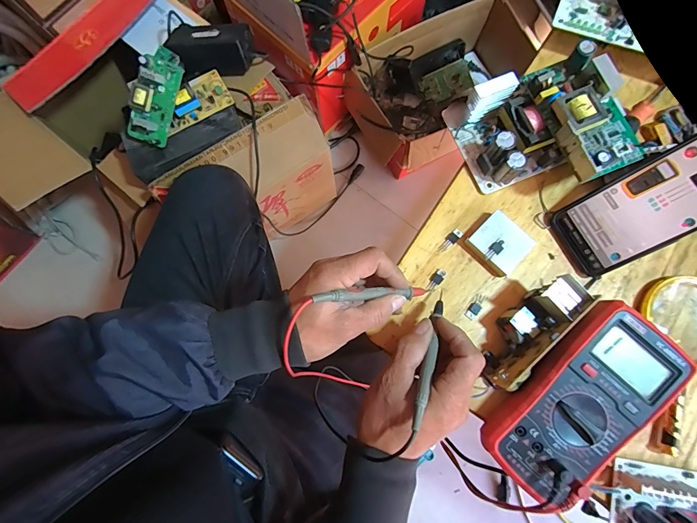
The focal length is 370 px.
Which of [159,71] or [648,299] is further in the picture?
[159,71]

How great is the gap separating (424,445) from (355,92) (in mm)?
754

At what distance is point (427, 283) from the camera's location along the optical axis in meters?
0.391

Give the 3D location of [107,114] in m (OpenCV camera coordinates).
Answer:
(-0.612, -0.373, 0.942)

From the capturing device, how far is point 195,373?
302 millimetres

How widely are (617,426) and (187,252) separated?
1.724 feet

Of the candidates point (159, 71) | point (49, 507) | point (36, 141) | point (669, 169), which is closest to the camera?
point (49, 507)

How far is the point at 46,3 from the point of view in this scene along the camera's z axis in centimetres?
73.7

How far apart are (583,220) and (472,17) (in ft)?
2.458

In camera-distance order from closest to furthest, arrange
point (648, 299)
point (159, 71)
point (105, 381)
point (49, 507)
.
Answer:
point (49, 507)
point (105, 381)
point (648, 299)
point (159, 71)

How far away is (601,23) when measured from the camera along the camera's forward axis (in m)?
0.402

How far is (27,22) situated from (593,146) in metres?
1.244

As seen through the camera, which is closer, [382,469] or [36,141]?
[382,469]

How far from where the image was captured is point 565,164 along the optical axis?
1.351 ft

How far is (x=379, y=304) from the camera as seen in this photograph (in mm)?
327

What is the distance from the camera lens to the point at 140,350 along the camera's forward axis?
29.6 cm

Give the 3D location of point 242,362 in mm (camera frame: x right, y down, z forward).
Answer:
(-91, 86, 317)

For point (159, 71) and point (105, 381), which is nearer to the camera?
point (105, 381)

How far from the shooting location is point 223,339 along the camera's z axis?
12.29 inches

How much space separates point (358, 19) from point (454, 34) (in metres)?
0.276

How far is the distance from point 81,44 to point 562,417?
3.389 ft

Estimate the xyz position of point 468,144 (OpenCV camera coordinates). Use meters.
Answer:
(0.135, -0.132, 0.418)

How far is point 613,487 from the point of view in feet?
1.128
